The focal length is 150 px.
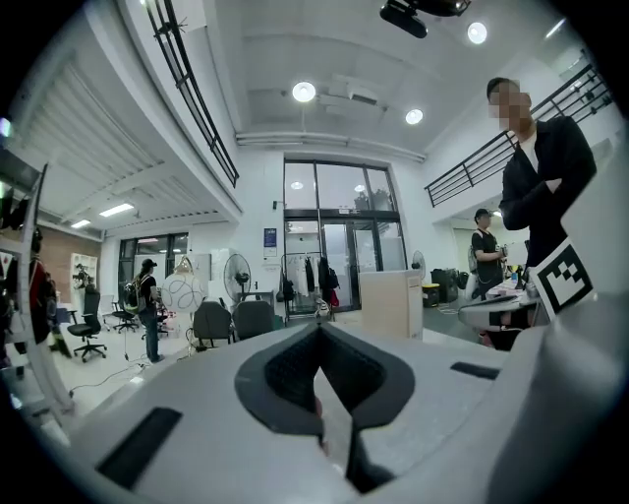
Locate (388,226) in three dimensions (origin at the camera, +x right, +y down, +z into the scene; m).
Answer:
(2.193, -0.695, 4.209)

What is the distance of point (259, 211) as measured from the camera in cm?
337.8

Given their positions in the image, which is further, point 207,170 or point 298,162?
point 298,162

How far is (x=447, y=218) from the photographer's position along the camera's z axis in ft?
11.845

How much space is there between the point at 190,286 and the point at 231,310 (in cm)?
270.8

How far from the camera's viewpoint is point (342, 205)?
406.1 centimetres

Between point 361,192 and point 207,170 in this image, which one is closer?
point 207,170

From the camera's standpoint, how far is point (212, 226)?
3.104 meters

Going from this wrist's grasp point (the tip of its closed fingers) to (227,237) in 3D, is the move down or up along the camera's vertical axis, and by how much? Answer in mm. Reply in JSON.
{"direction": "up", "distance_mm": 334}

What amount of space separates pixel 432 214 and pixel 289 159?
4.890m

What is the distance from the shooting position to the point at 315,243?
3741mm

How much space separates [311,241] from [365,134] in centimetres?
393.4

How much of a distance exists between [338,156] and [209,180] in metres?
3.610

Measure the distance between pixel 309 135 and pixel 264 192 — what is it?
6.484 feet

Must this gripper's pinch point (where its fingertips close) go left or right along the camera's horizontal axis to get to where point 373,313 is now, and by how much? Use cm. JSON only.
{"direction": "right", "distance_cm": 18.6}

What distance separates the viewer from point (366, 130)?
12.918 ft

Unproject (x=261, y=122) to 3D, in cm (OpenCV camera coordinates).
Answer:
(-164.4, -387.5, 356.2)

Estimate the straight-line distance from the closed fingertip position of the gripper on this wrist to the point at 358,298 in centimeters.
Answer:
394.5

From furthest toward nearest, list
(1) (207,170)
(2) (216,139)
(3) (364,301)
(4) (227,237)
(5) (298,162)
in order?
(5) (298,162)
(4) (227,237)
(2) (216,139)
(1) (207,170)
(3) (364,301)

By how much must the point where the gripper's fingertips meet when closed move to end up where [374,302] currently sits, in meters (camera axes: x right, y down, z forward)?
(0.186, 0.120, 0.346)

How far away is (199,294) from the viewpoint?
36.7cm

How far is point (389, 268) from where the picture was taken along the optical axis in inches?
156.38

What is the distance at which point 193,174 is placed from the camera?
4.794ft

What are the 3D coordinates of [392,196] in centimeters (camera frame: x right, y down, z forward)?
(252.1, -176.4, 443.7)

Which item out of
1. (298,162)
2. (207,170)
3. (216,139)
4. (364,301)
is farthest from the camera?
(298,162)

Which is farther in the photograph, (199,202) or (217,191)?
(199,202)

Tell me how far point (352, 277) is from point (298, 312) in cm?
162.0
